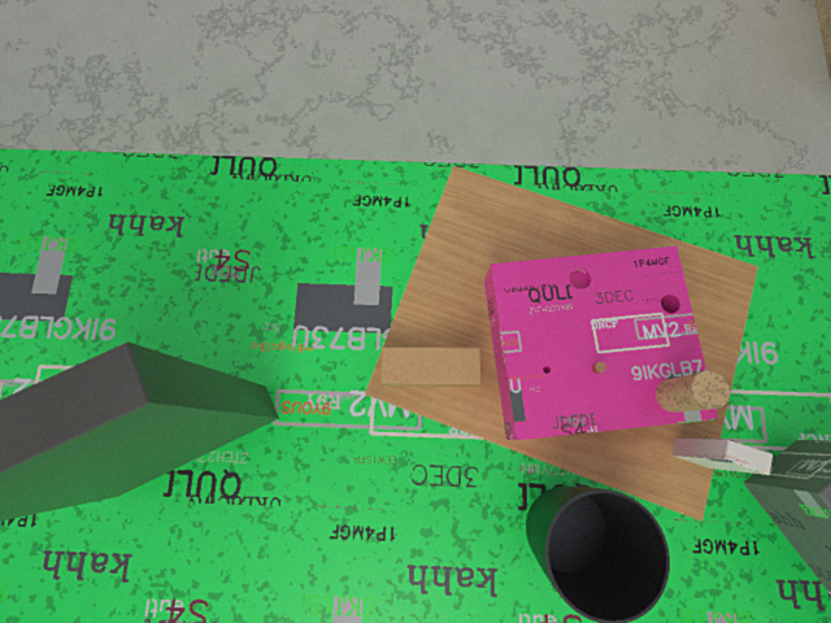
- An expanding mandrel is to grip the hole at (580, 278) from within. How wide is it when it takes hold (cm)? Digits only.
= 1.6
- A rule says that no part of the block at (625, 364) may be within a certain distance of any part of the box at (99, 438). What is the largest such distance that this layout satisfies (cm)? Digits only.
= 16.8
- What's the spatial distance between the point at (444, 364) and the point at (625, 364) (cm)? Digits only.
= 12.6
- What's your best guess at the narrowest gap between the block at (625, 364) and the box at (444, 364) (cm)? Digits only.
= 1.4
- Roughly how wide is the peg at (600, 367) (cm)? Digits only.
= 0.7
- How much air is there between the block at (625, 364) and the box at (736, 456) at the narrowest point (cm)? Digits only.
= 1.2
